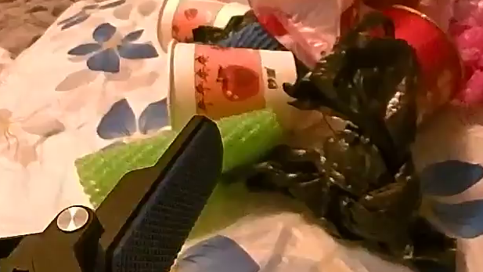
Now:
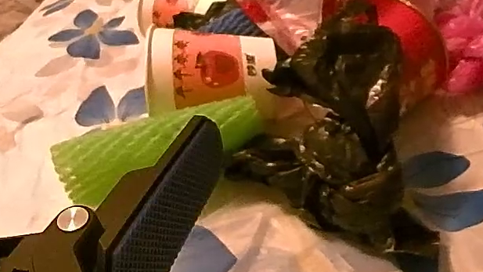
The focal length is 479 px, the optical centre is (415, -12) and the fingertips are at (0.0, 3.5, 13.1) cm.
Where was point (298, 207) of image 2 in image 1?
[319, 216]
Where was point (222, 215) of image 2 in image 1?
[244, 225]
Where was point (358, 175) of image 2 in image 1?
[377, 185]
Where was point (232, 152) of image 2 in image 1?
[252, 164]
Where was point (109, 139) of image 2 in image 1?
[132, 152]
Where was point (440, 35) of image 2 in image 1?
[455, 46]
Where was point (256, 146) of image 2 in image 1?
[277, 157]
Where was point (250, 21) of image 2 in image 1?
[268, 35]
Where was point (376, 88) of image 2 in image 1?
[394, 101]
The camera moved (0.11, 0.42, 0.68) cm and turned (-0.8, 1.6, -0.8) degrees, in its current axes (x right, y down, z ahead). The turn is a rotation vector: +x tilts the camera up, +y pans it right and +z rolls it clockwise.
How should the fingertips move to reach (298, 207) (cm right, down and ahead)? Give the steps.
Match in image 1: (319, 216)
Lens distortion: too large to triangulate
Depth: about 23.4 cm
Right of the camera: about -6.3 cm
Down from the camera: about 11.8 cm
Offset = (right, down, depth) - fingertips = (-6.3, 11.8, 23.4) - (0.0, 3.5, 13.1) = (-6.3, 8.3, 10.3) cm
Would the fingertips close on that exact spot? no
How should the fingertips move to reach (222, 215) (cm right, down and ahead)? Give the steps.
Match in image 1: (244, 225)
Lens distortion: too large to triangulate
Depth: about 22.5 cm
Right of the camera: about -10.5 cm
Down from the camera: about 12.4 cm
Offset = (right, down, depth) - fingertips = (-10.5, 12.4, 22.5) - (0.0, 3.5, 13.1) = (-10.5, 8.9, 9.4) cm
Would the fingertips close on that exact spot? no
